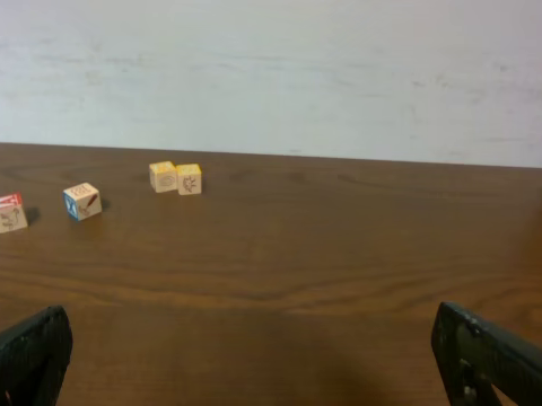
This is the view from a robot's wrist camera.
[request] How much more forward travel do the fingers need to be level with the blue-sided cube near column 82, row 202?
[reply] 0.301 m
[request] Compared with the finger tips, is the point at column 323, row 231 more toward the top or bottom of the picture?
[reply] top
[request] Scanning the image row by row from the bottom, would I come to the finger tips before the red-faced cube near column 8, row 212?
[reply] yes
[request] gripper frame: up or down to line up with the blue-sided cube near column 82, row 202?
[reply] down
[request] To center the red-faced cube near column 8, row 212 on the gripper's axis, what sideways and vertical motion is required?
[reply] left by 0.254 m; down by 0.101 m
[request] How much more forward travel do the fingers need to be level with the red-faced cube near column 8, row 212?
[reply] 0.275 m
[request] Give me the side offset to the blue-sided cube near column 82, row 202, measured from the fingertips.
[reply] left by 0.184 m
